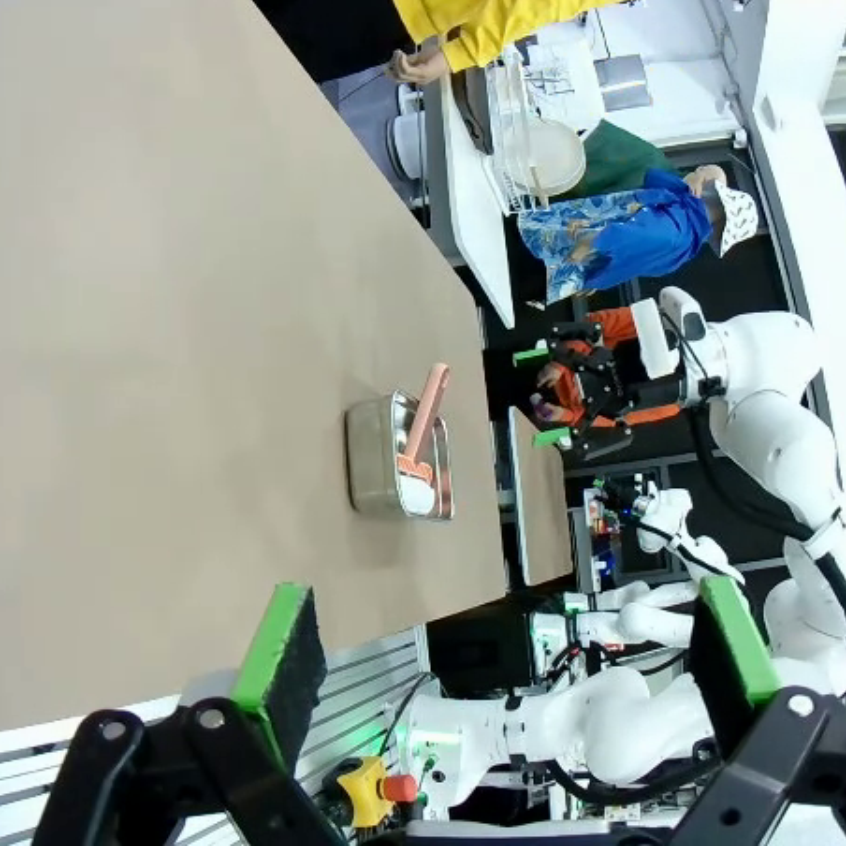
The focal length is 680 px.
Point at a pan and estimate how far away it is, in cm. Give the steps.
Pixel: (371, 452)
Endpoints: (393, 392), (403, 517)
Size in pixels = √((403 − 393)² + (517 − 392)²) = 125 px
Physical size ≈ 12.0 cm
Depth = focal length × physical size ÷ size in pixels = 680 × 12.0 ÷ 125 = 65.3 cm
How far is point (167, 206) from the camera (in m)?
0.41
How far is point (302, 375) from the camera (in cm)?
58.5
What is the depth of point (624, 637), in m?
2.01
